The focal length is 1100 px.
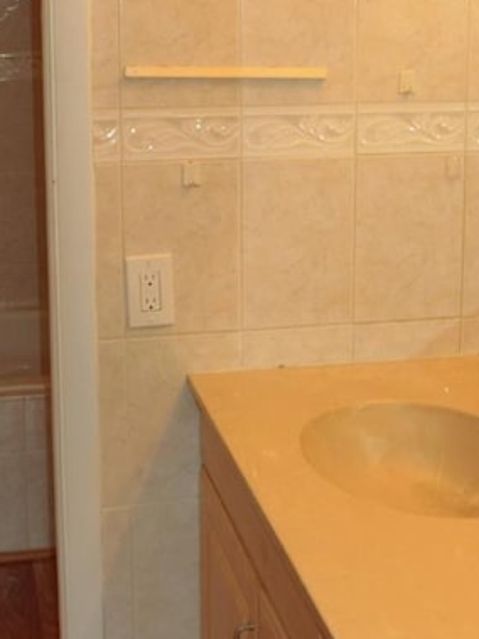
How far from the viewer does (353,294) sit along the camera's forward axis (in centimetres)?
205

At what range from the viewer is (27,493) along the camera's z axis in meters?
3.20

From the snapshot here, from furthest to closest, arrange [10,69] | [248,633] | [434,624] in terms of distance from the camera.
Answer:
[10,69] → [248,633] → [434,624]

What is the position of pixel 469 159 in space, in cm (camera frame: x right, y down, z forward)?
(43, -30, 204)

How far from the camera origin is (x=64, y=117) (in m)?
1.84

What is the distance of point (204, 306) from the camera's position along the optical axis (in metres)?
2.00

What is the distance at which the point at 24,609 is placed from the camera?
2.99m

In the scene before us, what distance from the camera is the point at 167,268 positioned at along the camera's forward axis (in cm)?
196

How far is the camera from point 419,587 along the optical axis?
1315 mm

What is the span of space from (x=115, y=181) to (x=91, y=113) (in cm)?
13

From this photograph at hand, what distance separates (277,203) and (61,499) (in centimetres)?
68

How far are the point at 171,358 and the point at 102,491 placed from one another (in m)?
0.28

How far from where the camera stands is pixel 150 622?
7.11 ft

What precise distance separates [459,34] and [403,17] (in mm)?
114

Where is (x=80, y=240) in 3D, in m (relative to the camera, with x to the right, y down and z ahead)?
(-0.28, -0.14, 1.91)

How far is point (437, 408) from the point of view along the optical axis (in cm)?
187

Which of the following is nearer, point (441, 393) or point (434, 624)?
point (434, 624)

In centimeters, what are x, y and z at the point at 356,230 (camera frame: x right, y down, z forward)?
(22, -17, 203)

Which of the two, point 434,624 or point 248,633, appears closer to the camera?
point 434,624

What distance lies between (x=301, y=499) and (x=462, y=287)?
72 centimetres

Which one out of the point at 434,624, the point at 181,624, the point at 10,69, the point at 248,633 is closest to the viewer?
the point at 434,624

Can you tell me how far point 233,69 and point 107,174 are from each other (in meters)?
0.29
